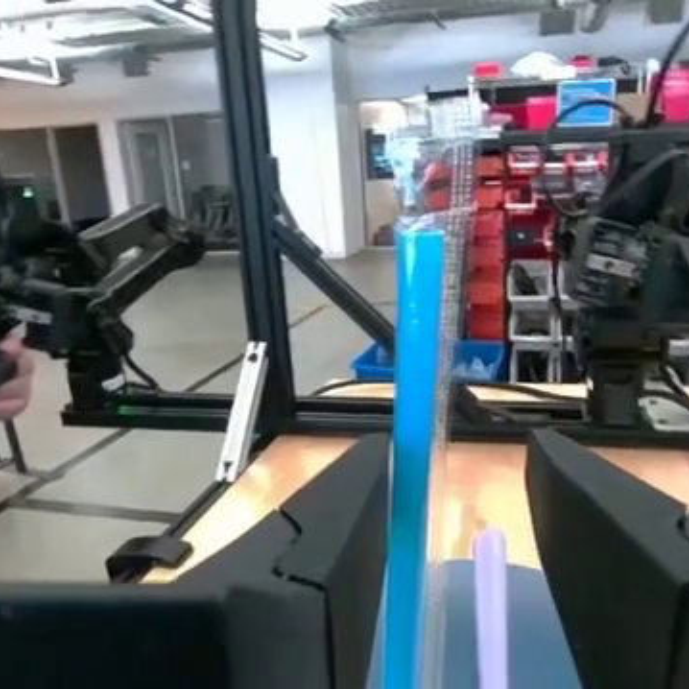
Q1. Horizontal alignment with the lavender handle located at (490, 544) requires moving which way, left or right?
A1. right

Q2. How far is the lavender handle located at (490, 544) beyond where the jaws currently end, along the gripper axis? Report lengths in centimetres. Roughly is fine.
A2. 18

